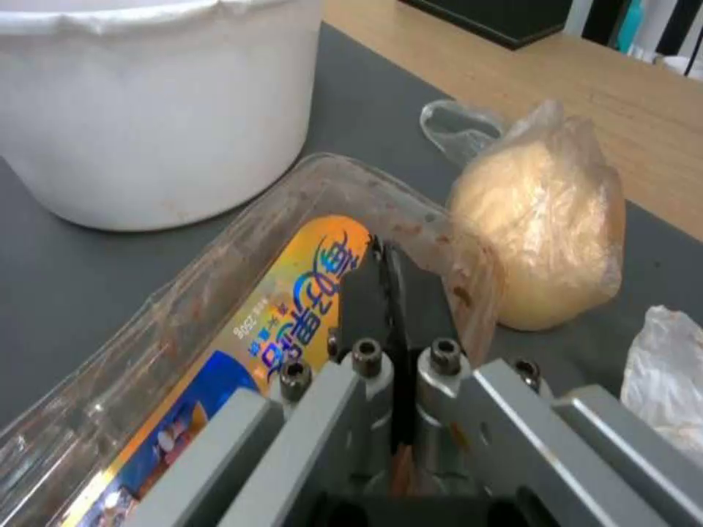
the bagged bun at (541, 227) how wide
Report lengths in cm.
6.5
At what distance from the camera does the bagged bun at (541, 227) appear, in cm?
15.4
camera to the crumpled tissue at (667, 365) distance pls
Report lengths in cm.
12.7
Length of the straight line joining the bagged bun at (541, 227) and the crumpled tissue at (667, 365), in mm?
57
